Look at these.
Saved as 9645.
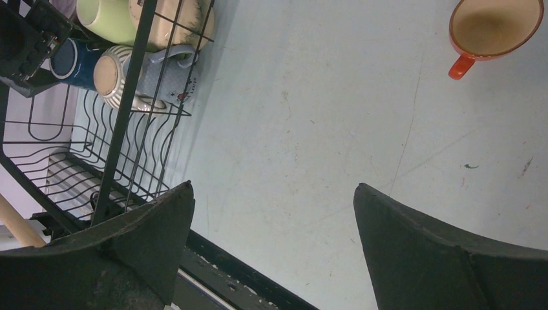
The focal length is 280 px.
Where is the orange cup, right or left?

Right.

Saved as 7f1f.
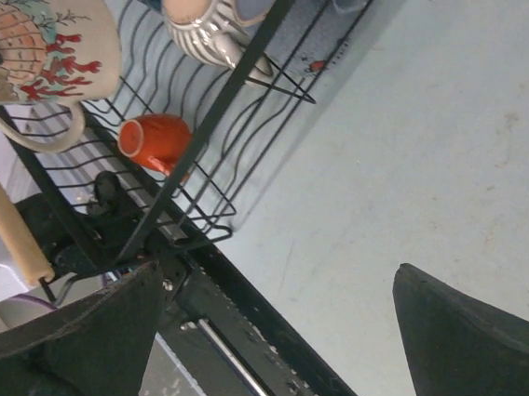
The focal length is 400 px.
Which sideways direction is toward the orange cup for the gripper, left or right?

Left.

